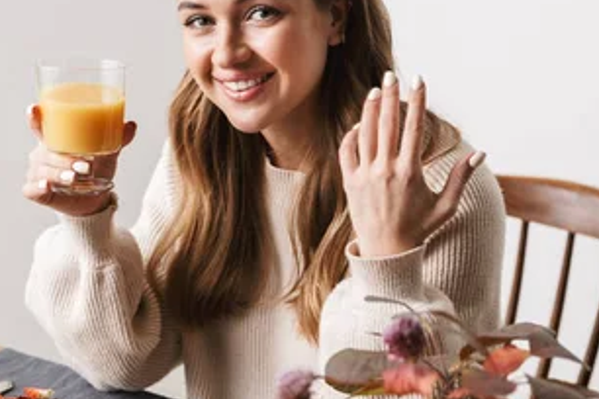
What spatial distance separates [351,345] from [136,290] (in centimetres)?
40

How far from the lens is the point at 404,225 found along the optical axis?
126 centimetres

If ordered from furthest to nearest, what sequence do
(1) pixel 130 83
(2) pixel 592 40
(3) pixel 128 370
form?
(1) pixel 130 83 → (2) pixel 592 40 → (3) pixel 128 370

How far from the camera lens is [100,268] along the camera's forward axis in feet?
5.10

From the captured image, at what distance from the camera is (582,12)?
2261 millimetres

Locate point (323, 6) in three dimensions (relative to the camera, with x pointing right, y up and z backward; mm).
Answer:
(33, 257, -1550)

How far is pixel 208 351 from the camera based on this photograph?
1.70 meters

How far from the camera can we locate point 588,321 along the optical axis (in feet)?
7.75

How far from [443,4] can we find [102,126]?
3.85 feet

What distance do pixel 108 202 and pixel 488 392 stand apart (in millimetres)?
951

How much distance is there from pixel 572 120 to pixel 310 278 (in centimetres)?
94

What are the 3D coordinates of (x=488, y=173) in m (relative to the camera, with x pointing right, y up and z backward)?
(0.25, 0.04, -1.54)

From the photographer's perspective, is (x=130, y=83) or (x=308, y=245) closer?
(x=308, y=245)

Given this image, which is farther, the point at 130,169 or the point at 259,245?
the point at 130,169

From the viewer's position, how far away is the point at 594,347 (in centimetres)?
163

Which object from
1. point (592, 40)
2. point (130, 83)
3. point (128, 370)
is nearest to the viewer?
point (128, 370)

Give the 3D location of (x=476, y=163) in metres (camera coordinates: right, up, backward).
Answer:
(0.20, 0.04, -1.27)

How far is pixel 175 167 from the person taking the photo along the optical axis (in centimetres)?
175

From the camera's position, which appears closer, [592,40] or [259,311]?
[259,311]

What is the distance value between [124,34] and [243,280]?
1.35 m

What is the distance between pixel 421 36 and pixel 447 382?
1787 millimetres

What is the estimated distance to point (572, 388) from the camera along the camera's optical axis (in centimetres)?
76

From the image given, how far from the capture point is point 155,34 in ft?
9.43
